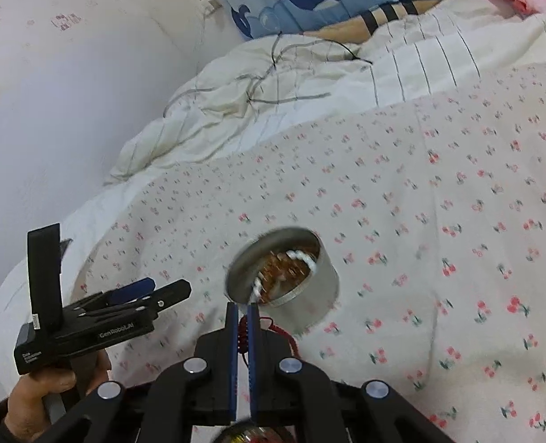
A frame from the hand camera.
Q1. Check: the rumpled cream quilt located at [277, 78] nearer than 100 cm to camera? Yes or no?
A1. Yes

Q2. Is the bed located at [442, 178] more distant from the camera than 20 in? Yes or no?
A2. No

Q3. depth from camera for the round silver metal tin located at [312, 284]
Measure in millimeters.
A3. 212 mm

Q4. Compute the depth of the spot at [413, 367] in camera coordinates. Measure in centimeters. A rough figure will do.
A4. 14 cm

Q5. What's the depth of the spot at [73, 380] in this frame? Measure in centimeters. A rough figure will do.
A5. 14 cm

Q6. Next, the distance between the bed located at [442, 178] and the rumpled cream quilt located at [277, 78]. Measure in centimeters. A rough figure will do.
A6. 62 cm

